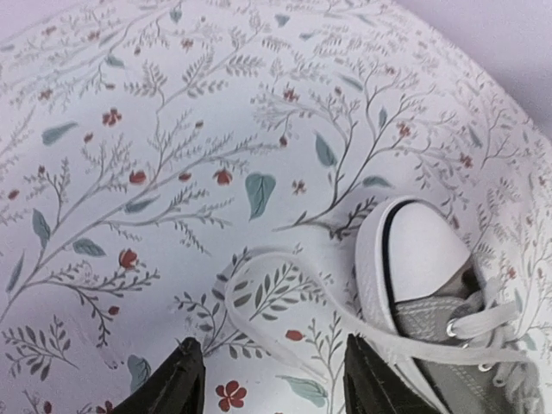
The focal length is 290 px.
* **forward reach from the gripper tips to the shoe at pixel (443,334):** 1.8 cm
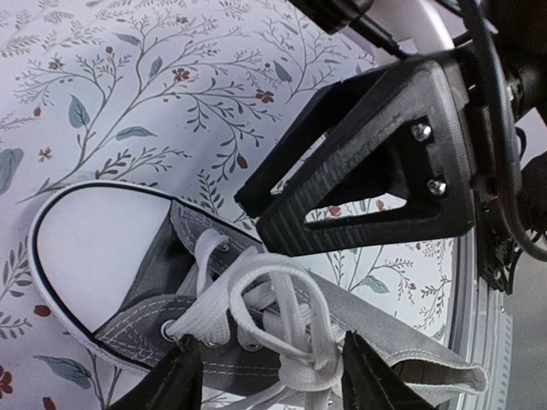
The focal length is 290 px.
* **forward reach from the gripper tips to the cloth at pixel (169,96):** 15.3 cm
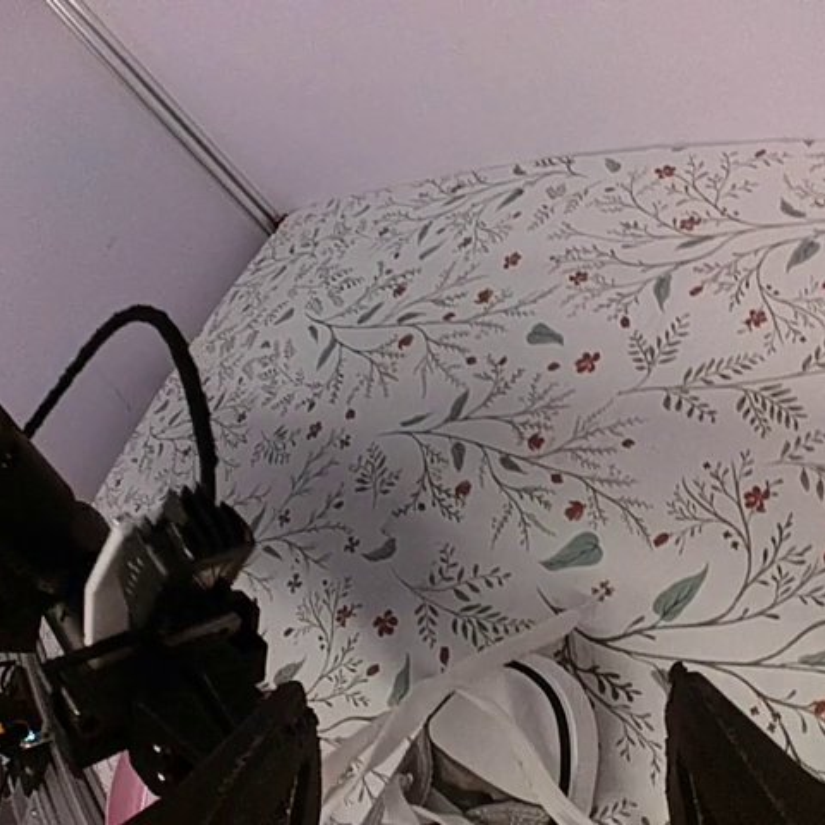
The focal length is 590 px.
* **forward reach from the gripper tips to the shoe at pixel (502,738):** 7.3 cm
